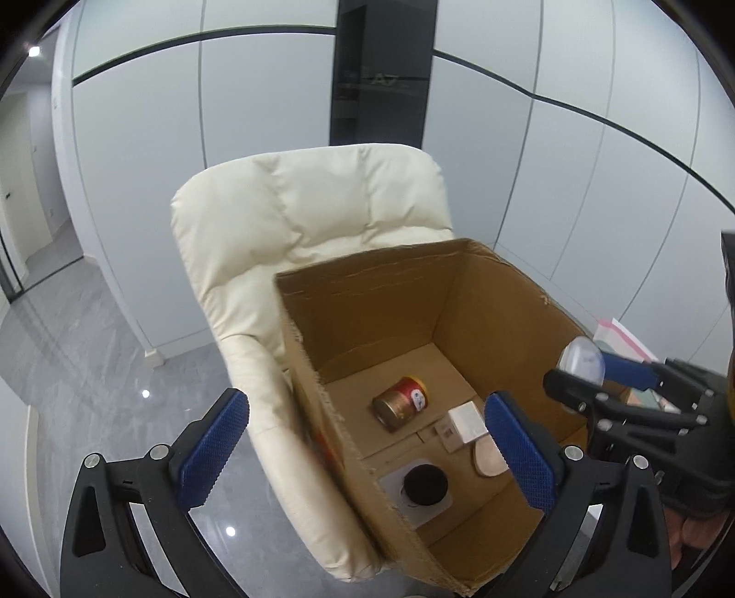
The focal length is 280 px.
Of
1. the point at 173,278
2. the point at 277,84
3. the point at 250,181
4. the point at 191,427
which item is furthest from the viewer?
the point at 173,278

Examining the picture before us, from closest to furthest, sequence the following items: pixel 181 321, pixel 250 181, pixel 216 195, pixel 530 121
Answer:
pixel 216 195 → pixel 250 181 → pixel 181 321 → pixel 530 121

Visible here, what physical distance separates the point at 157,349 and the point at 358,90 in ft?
3.710

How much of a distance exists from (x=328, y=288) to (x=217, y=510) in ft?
2.334

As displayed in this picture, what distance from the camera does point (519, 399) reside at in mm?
353

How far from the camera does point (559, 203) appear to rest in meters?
1.137

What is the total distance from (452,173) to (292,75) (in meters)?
0.777

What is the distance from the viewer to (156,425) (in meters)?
0.701

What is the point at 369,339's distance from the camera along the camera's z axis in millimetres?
416

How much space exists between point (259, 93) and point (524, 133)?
1328 millimetres

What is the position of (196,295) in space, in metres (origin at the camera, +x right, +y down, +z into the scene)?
(-0.233, -0.021, 0.339)

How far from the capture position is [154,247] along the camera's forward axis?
64.8 cm

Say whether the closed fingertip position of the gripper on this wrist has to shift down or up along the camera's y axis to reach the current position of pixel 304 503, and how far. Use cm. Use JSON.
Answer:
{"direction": "down", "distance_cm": 13.1}

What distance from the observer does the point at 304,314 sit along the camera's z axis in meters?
0.314

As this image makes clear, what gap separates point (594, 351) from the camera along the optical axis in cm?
15.3

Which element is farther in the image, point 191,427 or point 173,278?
point 173,278

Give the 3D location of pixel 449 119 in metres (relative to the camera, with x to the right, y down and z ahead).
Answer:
(0.325, -0.743, 0.881)

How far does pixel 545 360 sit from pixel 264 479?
2.387ft

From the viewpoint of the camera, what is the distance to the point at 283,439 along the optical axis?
246 millimetres

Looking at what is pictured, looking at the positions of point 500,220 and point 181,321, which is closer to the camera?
point 181,321

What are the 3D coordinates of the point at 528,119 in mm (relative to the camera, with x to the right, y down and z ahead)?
(872, -1020, 1062)

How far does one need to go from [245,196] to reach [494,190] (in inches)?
52.94

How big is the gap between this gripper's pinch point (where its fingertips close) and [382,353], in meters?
0.324

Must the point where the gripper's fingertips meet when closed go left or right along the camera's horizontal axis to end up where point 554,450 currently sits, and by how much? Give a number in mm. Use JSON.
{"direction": "right", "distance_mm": 57}

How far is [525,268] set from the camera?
58.22 inches

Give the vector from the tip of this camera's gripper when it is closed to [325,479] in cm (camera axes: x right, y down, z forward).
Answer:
(-3.8, 12.6, 10.3)
